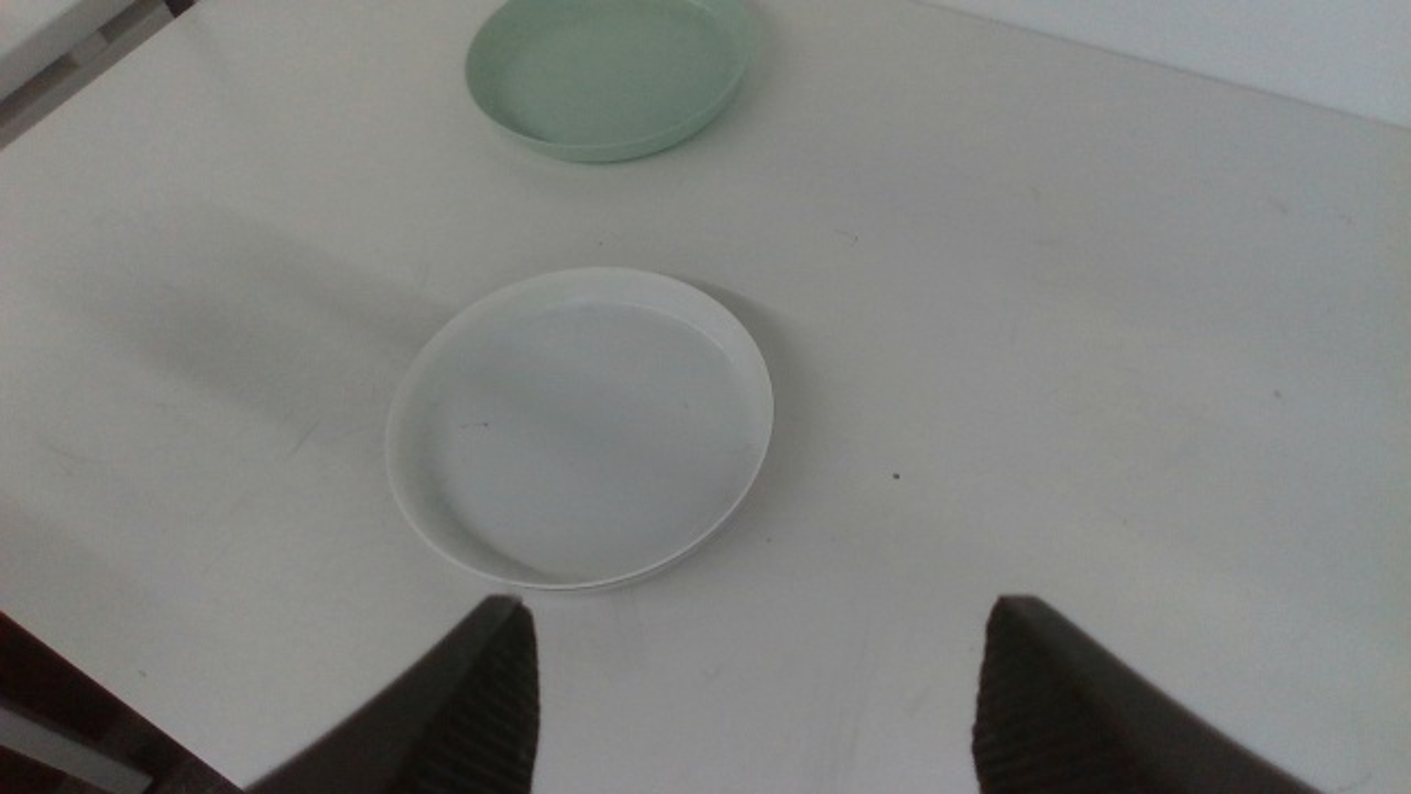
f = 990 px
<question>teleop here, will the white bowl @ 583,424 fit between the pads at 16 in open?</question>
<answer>yes</answer>
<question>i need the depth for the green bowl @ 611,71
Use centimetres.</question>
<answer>The distance from the camera to the green bowl @ 611,71 is 64.5 cm.</answer>
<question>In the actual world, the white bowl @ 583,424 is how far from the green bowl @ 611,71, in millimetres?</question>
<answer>Taking depth into account, the white bowl @ 583,424 and the green bowl @ 611,71 are 272 mm apart.</answer>
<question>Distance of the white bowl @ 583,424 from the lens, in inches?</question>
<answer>From the viewpoint of this photo, the white bowl @ 583,424 is 19.4 in away.</answer>
